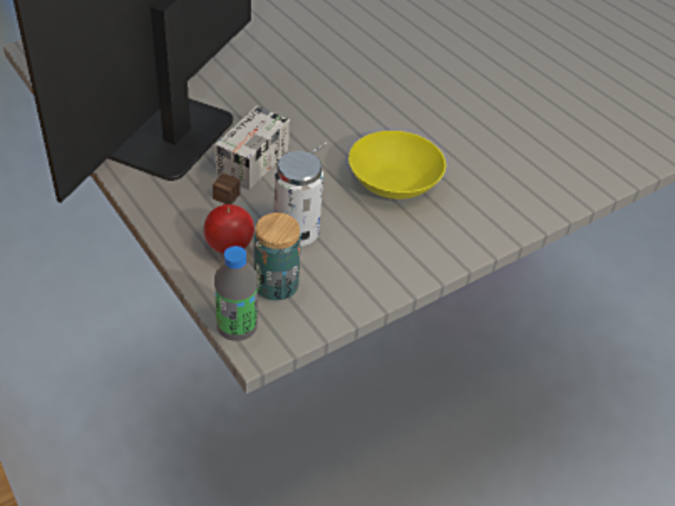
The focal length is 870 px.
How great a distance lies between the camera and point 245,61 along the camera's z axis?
1.77 metres

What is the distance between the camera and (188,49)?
5.025 feet

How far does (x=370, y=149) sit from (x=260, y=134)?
0.20m

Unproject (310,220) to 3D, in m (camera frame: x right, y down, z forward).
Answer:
(-0.043, -0.052, 1.367)

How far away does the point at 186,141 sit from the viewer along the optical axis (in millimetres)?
1561

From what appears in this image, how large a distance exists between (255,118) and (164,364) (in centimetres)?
79.1

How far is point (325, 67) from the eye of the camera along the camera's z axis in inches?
69.72

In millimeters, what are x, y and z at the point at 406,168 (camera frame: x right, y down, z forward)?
(120, -150, 1555)

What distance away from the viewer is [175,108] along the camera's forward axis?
1.50 m

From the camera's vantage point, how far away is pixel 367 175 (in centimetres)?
153.2

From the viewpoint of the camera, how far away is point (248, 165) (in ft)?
4.77

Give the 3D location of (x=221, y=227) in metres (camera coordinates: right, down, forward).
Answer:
(-0.179, -0.040, 1.331)

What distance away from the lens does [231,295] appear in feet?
3.91

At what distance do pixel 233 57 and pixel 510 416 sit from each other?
102.3 cm

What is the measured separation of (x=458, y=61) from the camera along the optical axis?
1.82m
